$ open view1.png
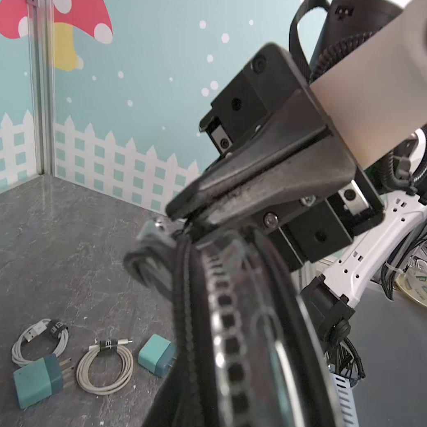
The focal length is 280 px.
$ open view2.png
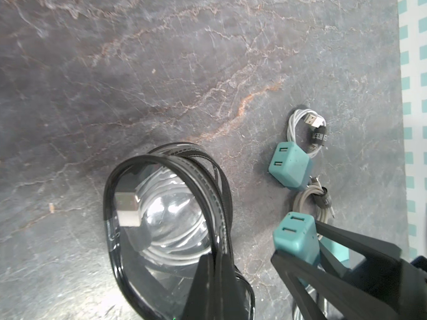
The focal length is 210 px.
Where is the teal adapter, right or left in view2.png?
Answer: Right
